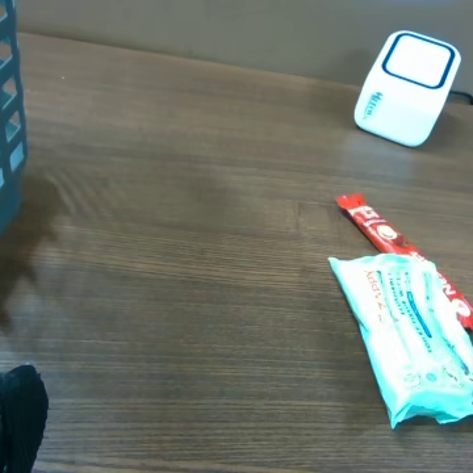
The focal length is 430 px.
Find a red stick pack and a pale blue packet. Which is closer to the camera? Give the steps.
Red stick pack: at (385, 237), depth ≈ 35.1 cm
Pale blue packet: at (426, 360), depth ≈ 25.4 cm
Comparison: 25.4 < 35.1
Closer to the camera: pale blue packet
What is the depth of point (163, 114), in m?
0.45
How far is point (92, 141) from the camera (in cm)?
39.7
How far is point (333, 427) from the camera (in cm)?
24.0
